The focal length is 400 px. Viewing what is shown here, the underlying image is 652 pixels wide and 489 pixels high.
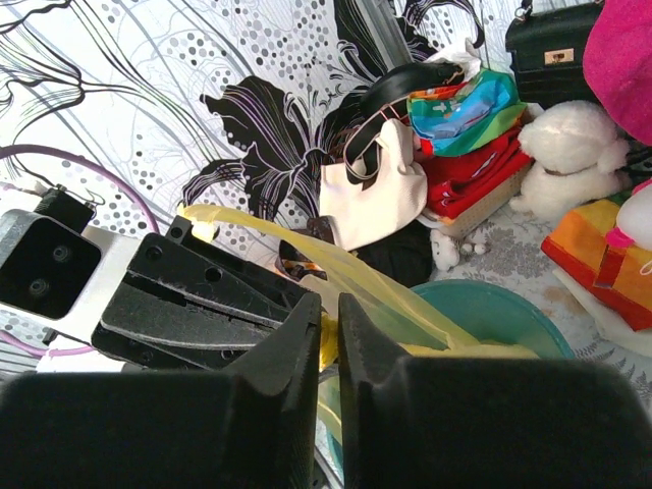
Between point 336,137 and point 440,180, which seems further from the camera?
point 336,137

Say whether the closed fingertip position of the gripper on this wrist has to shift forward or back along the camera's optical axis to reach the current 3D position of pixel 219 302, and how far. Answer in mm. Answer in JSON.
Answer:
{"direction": "forward", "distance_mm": 29}

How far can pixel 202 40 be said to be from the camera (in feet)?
2.311

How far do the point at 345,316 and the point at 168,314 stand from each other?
0.100m

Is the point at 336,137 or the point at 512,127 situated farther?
the point at 336,137

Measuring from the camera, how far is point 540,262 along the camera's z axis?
69.2cm

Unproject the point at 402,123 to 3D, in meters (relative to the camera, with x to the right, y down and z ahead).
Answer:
(0.147, -0.246, 0.771)

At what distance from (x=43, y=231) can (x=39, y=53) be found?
1.954 ft

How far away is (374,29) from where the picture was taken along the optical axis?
87.5 centimetres

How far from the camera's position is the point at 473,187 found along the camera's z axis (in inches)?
27.83

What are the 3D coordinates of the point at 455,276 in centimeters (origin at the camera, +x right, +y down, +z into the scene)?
(24.8, 5.1, 76.5)

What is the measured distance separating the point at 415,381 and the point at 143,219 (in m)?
0.825

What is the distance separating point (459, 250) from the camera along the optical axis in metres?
0.786

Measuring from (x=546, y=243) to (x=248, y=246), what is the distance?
61.2 cm

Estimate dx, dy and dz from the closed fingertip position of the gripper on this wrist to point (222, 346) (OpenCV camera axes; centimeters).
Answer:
(-4.6, 2.4, 2.6)

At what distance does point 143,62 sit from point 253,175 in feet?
0.965

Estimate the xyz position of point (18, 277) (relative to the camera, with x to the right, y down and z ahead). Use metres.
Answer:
(-0.133, 0.012, 0.168)

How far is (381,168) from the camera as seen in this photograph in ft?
2.692

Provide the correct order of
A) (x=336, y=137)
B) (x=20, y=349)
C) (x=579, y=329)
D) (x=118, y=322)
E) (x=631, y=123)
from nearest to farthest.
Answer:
(x=118, y=322) → (x=631, y=123) → (x=579, y=329) → (x=20, y=349) → (x=336, y=137)

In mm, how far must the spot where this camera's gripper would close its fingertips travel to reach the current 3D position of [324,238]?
718

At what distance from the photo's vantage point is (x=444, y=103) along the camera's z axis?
2.567 ft

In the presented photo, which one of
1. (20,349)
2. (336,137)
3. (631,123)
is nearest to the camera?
(631,123)

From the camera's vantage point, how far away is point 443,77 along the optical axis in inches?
30.47

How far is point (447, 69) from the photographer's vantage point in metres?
0.778

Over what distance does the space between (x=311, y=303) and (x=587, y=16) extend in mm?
605

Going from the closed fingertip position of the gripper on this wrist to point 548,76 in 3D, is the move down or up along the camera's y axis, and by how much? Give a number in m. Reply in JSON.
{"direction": "up", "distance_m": 0.280}

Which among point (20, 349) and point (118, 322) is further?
point (20, 349)
